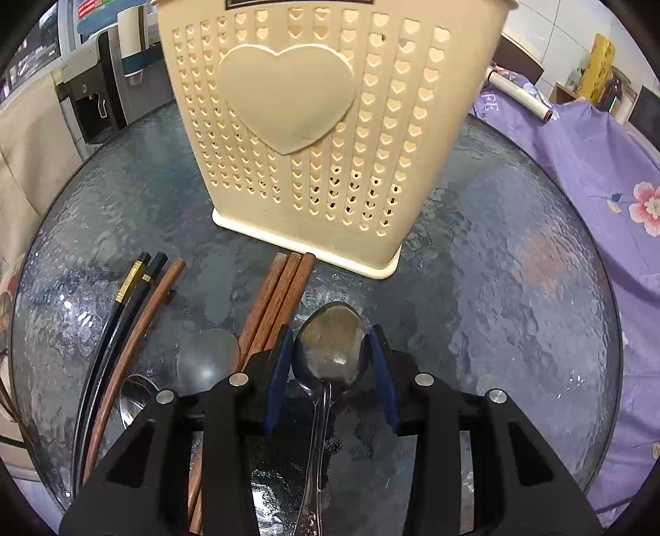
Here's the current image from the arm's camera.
Give the pixel coordinates of a brown chopstick.
(140, 325)
Give a pixel on a steel spoon, and its distance along the optical axis in inches.
(330, 346), 5 inches
Find the cream holder and give the pixel.
(313, 136)
please estimate depth for pixel (366, 59)
[inches] A rough figure will do. Tell me briefly.
In camera coordinates, pixel (366, 59) has a depth of 2 inches.
